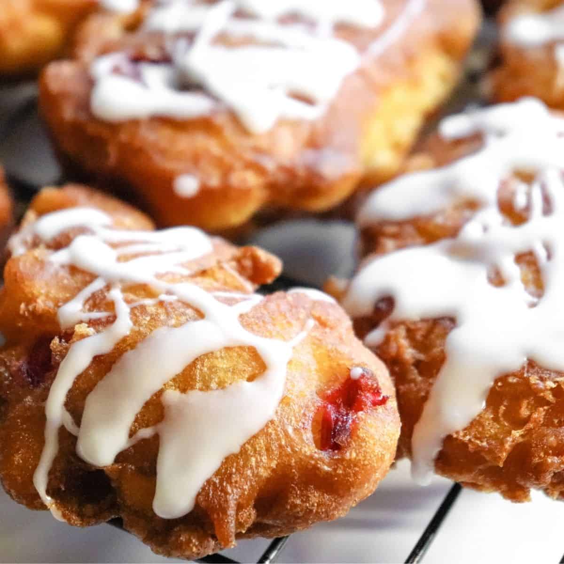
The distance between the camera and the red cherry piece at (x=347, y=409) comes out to nineteen centimetres.
